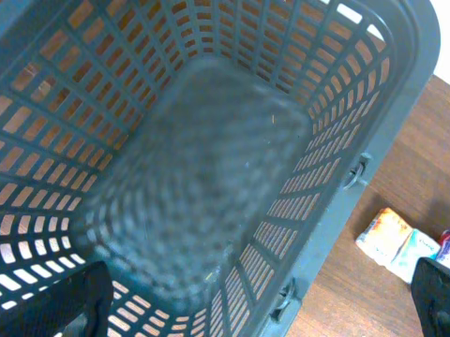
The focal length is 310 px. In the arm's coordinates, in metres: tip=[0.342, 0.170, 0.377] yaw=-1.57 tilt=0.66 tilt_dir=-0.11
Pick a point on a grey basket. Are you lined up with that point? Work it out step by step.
Grey basket: pixel (181, 122)
Spot straight below the gripper: (242, 240)
Gap right in the picture ≈ -0.099 m
Gap up in the picture ≈ 0.178 m
Picture right, in the arm's axes = (cos(yaw), sin(yaw)) = (cos(-1.57), sin(-1.57)) = (0.001, -1.000)
Picture up, in the arm's axes = (-sin(yaw), cos(yaw)) = (1.000, 0.001)
Move = gap right × picture right + gap up × picture up = -0.099 × (0.001, -1.000) + 0.178 × (1.000, 0.001) = (0.178, 0.099) m
New position = tip + move = (0.342, 0.170) + (0.178, 0.099) = (0.520, 0.269) m
Distance to move = √(0.178² + 0.099²) = 0.204 m
Lined up (within 0.02 m)? 0.204 ≥ 0.02, so no
